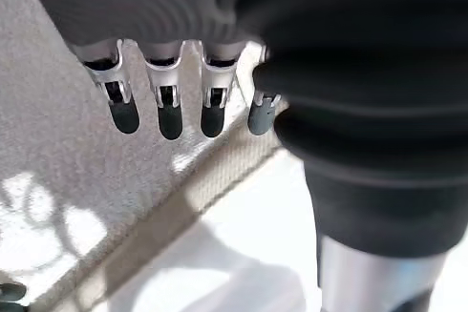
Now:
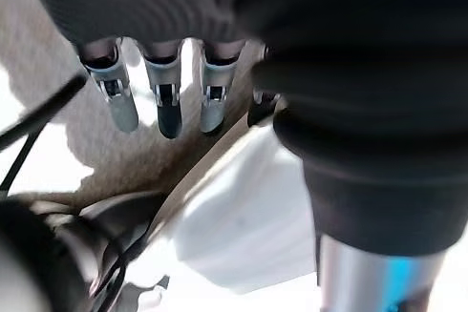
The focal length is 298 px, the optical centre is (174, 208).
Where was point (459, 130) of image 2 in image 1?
on the gripper
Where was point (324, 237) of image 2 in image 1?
on the gripper
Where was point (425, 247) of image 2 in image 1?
on the gripper
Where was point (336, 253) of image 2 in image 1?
on the gripper
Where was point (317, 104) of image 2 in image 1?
on the gripper
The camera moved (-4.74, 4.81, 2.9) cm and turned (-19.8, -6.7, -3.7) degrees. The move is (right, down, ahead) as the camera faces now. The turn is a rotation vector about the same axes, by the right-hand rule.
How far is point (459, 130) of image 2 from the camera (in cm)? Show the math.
Same point in image 1: it moves with the camera, so can't triangulate
Depth ~ 5.1 cm
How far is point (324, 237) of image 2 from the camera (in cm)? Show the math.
Same point in image 1: it moves with the camera, so can't triangulate
Depth ~ 7.9 cm
